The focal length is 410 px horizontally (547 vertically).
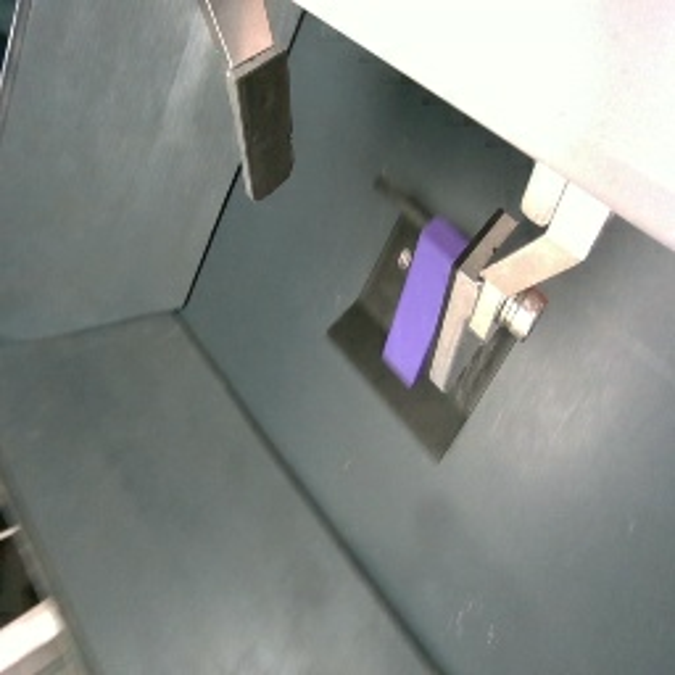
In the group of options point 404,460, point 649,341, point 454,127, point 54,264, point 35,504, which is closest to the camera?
point 649,341

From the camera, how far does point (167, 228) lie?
1.422 ft

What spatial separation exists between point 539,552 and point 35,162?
1.689 ft

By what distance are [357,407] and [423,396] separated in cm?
7.1

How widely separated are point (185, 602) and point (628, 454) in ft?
1.18

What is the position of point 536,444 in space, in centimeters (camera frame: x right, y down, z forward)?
(15.6, 6.0, 30.8)

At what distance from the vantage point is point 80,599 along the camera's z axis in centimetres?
35.7

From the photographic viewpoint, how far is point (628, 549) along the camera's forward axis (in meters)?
0.28

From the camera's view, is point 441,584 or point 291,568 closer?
point 441,584

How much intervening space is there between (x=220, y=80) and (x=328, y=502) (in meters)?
0.32

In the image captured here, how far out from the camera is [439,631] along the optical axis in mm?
349

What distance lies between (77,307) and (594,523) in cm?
51.1

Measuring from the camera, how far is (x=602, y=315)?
0.936 ft

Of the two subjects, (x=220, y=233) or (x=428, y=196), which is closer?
(x=428, y=196)

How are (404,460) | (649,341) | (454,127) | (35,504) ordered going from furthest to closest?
(35,504), (404,460), (454,127), (649,341)

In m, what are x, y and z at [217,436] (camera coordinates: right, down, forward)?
(-0.115, 0.076, 0.420)

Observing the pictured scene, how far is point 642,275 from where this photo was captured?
10.78 inches

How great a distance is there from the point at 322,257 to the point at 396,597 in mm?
241

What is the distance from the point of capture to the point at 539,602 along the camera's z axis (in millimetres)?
311

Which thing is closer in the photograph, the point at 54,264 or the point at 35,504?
the point at 35,504

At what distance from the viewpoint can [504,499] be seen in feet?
1.05

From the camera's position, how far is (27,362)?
17.60 inches

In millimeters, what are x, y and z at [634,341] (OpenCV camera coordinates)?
(207, 2, 277)
